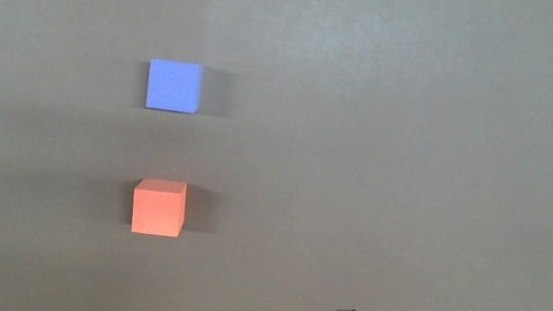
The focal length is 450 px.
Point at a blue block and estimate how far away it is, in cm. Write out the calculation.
Position in the image: (174, 82)
Opposite edges: (149, 83), (200, 89)
Apparent span = √((200 − 149)² + (89 − 83)²) = 51 px
True span ≈ 6.4 cm
Depth = focal length × true span / apparent span = 450 × 6.4 / 51 = 56.5 cm
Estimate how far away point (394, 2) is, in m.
0.58
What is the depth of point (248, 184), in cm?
63.5
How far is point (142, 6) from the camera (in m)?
0.59
